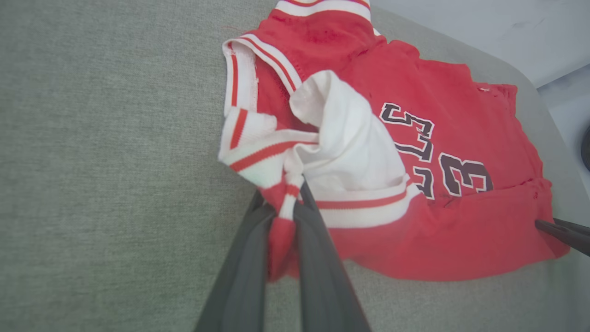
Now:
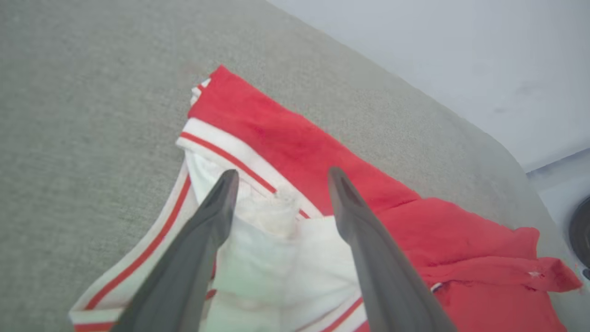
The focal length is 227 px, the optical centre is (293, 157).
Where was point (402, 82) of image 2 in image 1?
[406, 31]
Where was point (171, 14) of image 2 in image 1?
[63, 51]
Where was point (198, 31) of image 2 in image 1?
[108, 68]
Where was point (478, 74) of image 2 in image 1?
out of view
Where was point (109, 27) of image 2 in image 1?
out of view
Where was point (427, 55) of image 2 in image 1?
out of view
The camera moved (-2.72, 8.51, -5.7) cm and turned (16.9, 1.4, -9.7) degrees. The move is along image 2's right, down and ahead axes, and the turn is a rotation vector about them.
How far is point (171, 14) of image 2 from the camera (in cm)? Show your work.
Match in image 1: (63, 51)
Lens distortion: too large to triangulate
Depth ≈ 21.0 cm
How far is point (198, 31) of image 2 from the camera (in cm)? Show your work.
Match in image 1: (108, 68)
Lens distortion: small
Without the rotation = (108, 68) rotated by (-16.9, -1.4, 9.7) degrees = (126, 110)
Parallax in y = 110 - 31 = 79 px
Pixels from centre = 110 - 157 = -47 px
Depth = (focal length · move down - pixels from centre · move ahead) / parallax = (227 · 8.51 - (-47) · (-5.7)) / 79 = (1931.77 - 267.9) / 79 = 1663.87 / 79 = 21.1 cm
